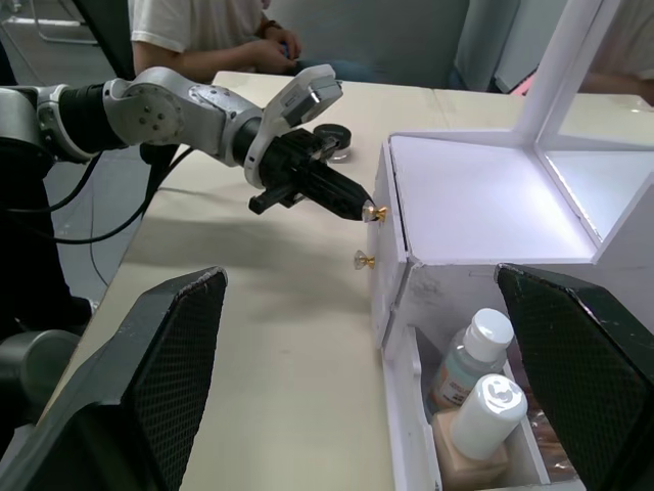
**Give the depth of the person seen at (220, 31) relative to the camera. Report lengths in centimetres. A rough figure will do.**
97 cm

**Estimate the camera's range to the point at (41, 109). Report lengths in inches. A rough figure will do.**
13 in

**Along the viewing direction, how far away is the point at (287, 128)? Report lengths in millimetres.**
314 mm

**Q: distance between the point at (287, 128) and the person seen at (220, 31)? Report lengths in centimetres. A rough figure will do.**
81 cm

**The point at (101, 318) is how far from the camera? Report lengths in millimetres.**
330 mm

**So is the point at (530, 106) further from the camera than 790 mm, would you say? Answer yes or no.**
No

